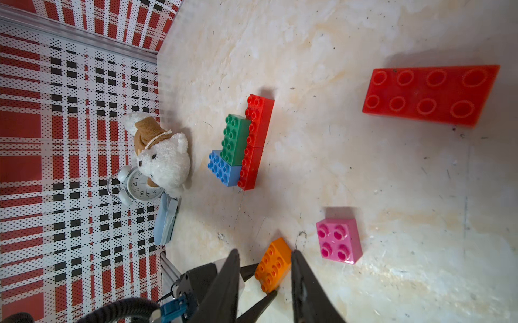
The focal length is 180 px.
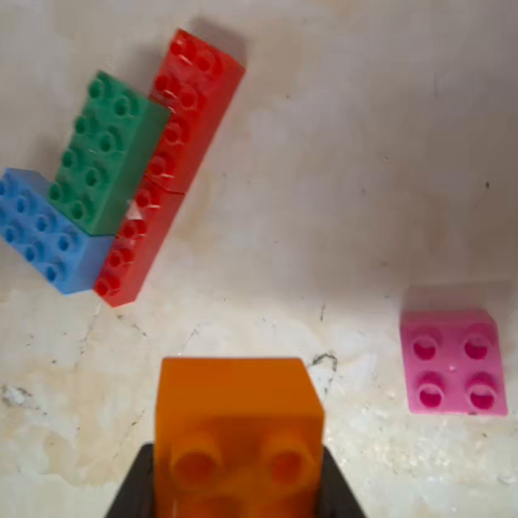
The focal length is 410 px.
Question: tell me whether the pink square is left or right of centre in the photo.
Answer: Right.

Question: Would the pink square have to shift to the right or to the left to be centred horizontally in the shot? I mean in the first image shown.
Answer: Left.

